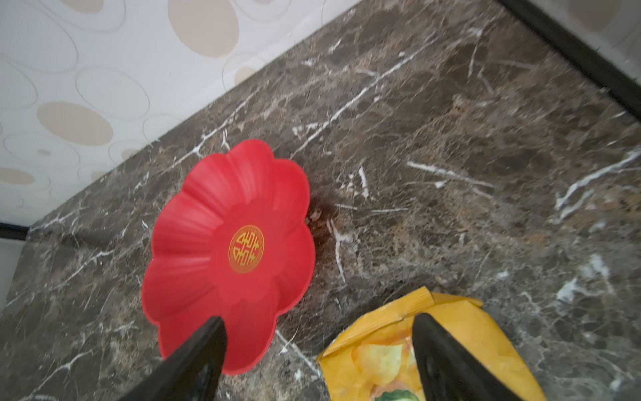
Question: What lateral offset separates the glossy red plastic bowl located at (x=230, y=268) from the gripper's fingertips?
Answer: It comes to 124 mm to the left.

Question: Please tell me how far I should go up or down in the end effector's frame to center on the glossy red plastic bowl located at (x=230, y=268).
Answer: The gripper should go 128 mm down.

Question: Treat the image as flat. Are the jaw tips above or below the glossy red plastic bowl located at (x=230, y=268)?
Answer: In the image, the jaw tips are below the glossy red plastic bowl located at (x=230, y=268).

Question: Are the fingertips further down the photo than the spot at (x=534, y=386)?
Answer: No.

